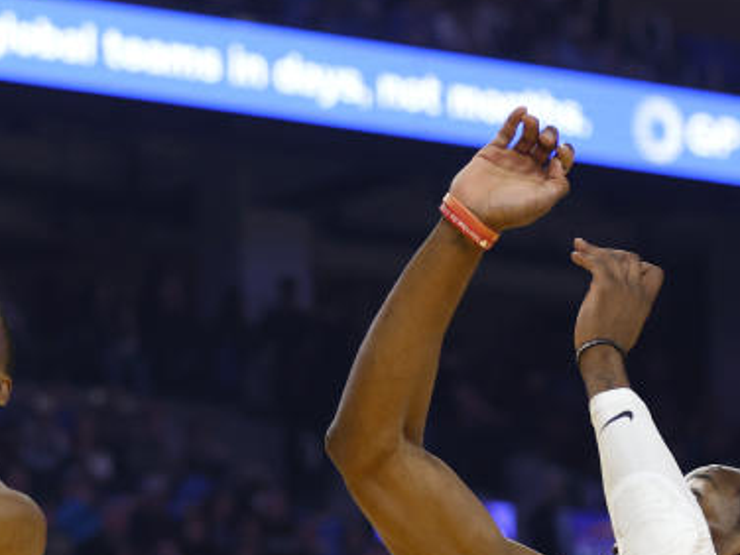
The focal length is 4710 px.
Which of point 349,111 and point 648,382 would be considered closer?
point 349,111

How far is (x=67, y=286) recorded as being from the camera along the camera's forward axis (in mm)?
34689

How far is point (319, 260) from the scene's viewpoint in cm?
3775

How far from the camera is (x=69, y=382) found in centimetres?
2945

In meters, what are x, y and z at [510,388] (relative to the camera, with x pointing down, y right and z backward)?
(0.80, 1.01, -33.89)

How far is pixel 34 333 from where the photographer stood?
101 feet

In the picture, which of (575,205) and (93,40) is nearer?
(93,40)

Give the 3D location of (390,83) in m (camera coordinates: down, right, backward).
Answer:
(-1.25, 0.13, -30.28)

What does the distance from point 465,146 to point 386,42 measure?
0.89 m

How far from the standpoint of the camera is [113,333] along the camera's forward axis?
30.3 m

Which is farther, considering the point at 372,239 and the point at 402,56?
the point at 372,239

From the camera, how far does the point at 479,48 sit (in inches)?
1224

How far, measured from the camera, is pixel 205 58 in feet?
95.5

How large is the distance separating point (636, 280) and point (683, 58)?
28.5 metres

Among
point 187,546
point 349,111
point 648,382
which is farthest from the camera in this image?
point 648,382

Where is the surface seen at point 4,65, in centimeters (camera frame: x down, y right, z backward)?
(-126, -218, -2802)

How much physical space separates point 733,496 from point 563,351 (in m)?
32.1

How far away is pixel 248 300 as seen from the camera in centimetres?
3453

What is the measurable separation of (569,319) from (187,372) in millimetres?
9945

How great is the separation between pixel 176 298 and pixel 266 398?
1208 mm

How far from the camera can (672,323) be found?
38.8 m

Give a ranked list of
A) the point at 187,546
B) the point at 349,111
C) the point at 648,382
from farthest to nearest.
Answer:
the point at 648,382 > the point at 349,111 > the point at 187,546

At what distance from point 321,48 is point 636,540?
939 inches
